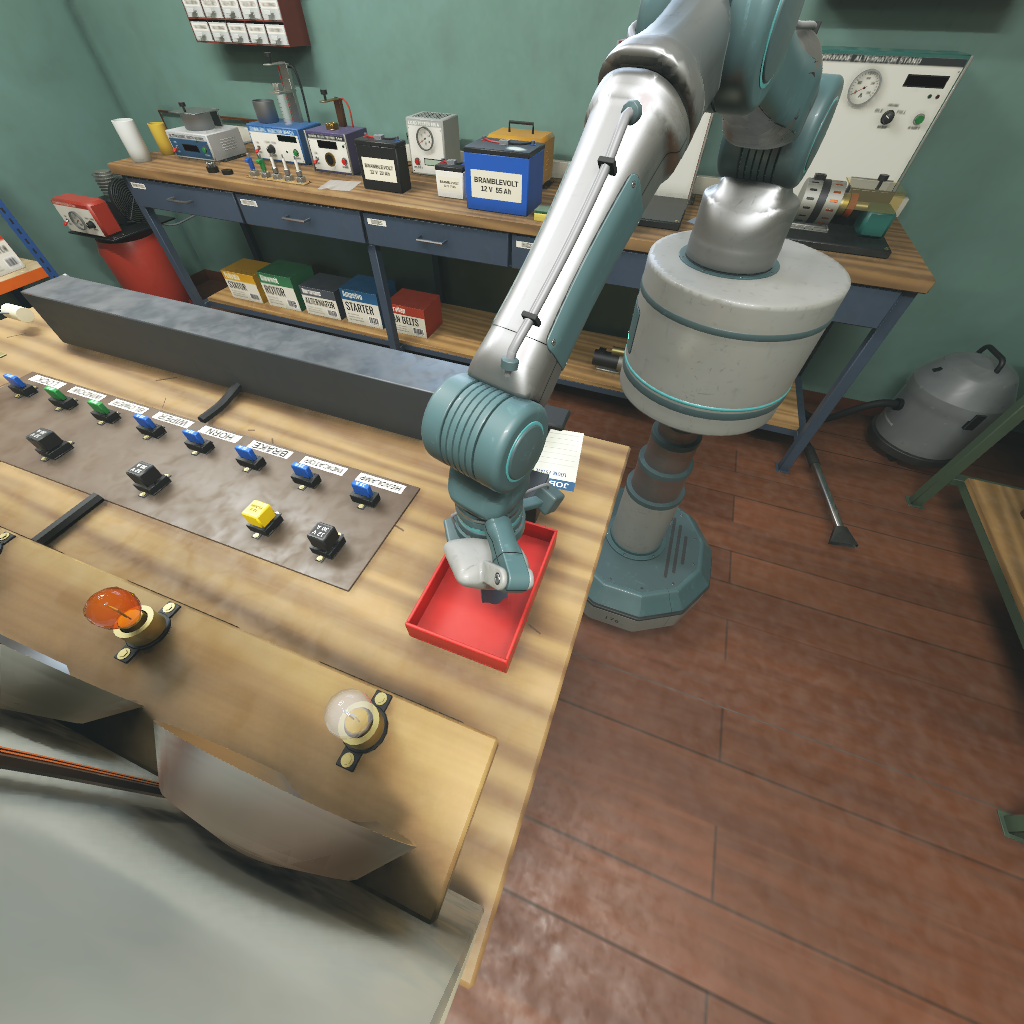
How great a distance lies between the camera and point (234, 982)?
3.35 inches

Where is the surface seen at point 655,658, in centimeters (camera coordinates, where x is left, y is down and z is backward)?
(-45.6, 46.5, -134.2)

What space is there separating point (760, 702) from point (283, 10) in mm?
3112

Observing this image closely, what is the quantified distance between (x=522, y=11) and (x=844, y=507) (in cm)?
227.3

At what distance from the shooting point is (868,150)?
1.370 meters

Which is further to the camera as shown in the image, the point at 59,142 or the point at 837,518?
the point at 59,142

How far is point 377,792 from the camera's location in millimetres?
244

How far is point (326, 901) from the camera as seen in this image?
16.8cm

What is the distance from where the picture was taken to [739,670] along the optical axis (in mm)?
1322

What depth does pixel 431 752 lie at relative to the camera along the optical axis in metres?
0.257

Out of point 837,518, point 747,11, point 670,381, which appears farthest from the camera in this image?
point 837,518

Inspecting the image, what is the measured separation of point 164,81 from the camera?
7.154 feet

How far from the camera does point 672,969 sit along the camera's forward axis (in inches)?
35.93

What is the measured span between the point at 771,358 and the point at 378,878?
0.842 metres

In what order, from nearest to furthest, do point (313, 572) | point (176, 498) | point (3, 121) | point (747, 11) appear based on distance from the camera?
1. point (747, 11)
2. point (313, 572)
3. point (176, 498)
4. point (3, 121)

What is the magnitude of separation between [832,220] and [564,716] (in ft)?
6.143

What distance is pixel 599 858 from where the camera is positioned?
40.50 inches

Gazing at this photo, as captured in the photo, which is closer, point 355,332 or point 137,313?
point 137,313

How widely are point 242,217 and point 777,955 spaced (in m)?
3.074

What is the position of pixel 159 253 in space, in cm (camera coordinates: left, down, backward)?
(195.1, -143.0, -233.9)

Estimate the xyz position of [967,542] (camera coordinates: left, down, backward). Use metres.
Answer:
(-1.776, 0.119, -1.648)

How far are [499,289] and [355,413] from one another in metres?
1.925

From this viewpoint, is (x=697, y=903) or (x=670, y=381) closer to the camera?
(x=670, y=381)
